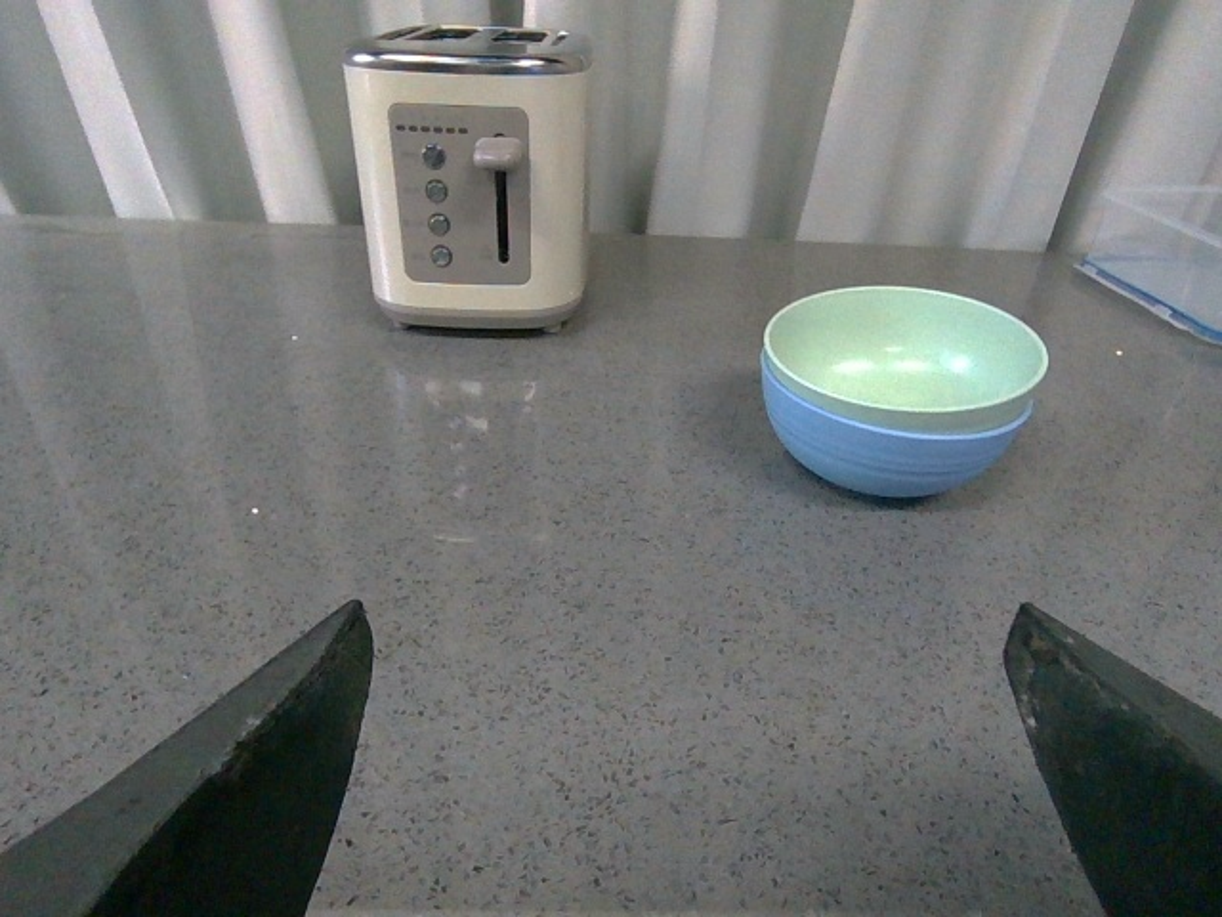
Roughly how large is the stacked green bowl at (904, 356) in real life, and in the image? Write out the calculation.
Real span ≈ 12.1 cm
Edge pixels: (762, 392), (1032, 392)
Span in the image = 1032 - 762 = 270 px
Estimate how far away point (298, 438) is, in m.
0.42
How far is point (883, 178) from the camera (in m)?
0.75
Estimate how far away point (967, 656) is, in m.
0.30
